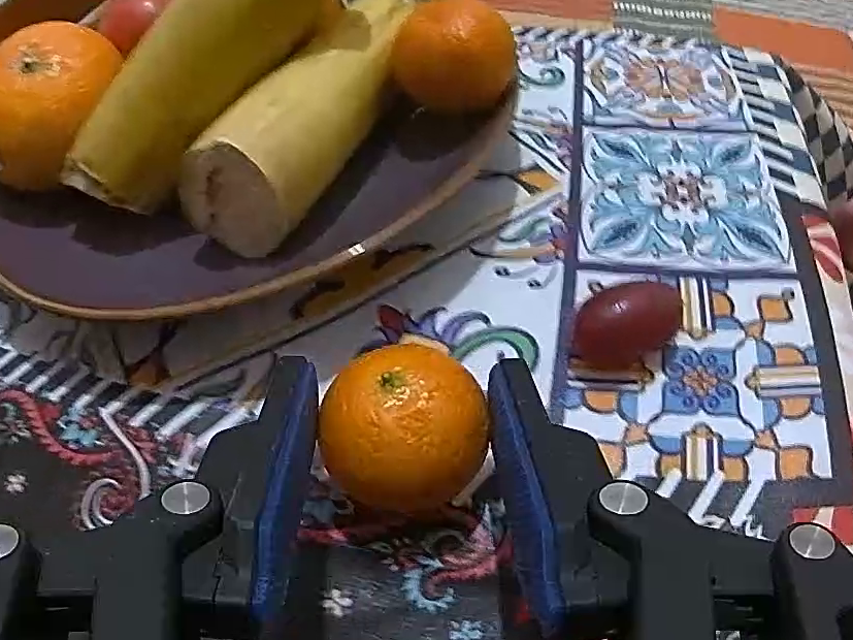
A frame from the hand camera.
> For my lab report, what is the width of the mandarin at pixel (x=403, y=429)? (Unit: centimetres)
3.2 cm
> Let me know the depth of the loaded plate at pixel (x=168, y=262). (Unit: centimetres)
17.3 cm
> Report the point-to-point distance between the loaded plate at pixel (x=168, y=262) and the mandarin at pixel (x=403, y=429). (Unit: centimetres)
9.6 cm
